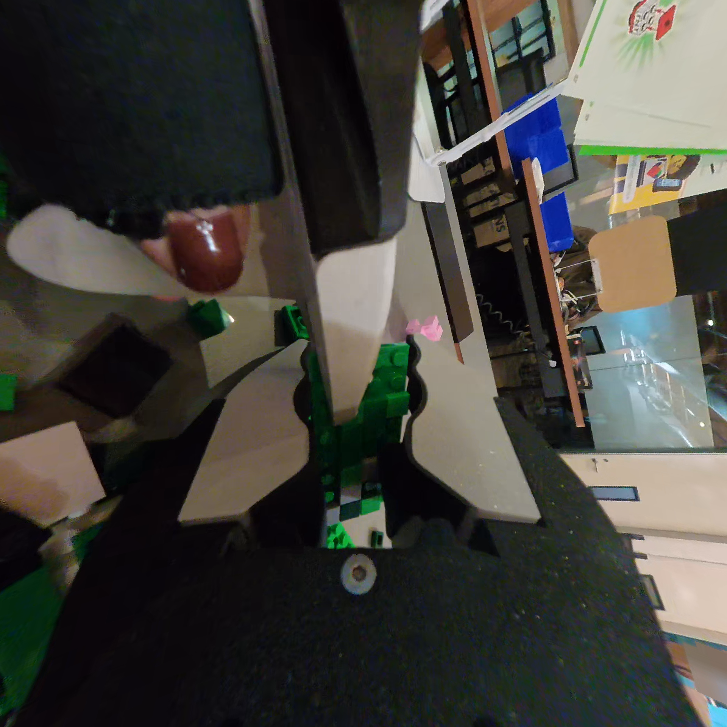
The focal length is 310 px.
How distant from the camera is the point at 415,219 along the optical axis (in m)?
0.316

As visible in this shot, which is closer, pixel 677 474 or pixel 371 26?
pixel 371 26

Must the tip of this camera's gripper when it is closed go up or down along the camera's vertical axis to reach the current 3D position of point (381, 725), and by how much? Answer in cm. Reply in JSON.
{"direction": "down", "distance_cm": 5.3}

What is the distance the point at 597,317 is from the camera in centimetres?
309.4

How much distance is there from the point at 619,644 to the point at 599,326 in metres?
3.891

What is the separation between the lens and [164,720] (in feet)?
0.121

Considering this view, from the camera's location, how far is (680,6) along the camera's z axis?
0.190m

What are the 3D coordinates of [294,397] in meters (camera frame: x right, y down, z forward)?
(-0.021, 0.010, 0.094)

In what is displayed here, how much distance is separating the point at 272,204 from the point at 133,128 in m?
0.021

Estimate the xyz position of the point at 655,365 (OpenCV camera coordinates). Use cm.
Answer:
(284.8, 1.7, 297.4)

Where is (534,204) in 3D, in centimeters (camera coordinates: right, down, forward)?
(72.3, -67.4, 129.0)

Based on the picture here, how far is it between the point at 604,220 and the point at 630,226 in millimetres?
2141

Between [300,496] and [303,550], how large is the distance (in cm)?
1.9

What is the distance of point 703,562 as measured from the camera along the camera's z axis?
312.5cm

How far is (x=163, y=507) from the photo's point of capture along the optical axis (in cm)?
6.3

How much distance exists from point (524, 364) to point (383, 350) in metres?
4.080

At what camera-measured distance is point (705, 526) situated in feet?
10.120

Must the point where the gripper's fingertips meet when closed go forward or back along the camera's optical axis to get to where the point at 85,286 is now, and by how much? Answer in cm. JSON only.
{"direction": "back", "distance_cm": 9.1}

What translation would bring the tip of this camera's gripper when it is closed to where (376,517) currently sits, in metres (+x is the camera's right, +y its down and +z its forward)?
(0.009, 0.098, 0.031)

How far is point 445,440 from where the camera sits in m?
0.078

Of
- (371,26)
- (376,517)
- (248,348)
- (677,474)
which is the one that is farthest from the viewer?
(677,474)

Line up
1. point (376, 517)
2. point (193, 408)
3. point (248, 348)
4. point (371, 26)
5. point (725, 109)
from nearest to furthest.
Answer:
1. point (371, 26)
2. point (193, 408)
3. point (248, 348)
4. point (376, 517)
5. point (725, 109)

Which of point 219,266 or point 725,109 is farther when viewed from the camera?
point 725,109

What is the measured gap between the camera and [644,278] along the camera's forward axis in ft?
3.924

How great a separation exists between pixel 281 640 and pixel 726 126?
1.263ft

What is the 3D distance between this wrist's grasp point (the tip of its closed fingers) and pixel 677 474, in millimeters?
4471

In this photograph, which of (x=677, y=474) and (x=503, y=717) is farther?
(x=677, y=474)
